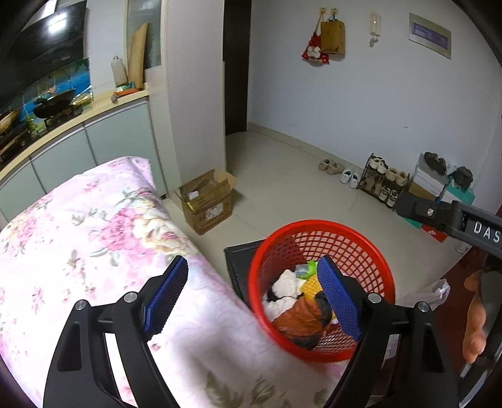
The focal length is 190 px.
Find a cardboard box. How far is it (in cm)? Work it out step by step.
Pixel: (206, 207)
Edge pixels: (183, 214), (233, 188)
Span in pixels = sqrt((233 - 183)^2 + (214 - 188)^2) = 56 px
Physical span: about 31.6 cm
Depth = focal length * physical span / span in pixels = 190 * 31.6 / 56 = 107.2 cm
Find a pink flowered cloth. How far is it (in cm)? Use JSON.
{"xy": [102, 234], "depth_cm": 21.9}
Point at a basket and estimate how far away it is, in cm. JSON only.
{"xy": [298, 243], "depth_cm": 30.0}
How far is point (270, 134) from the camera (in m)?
2.166
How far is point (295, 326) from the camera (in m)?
0.217
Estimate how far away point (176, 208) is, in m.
1.239
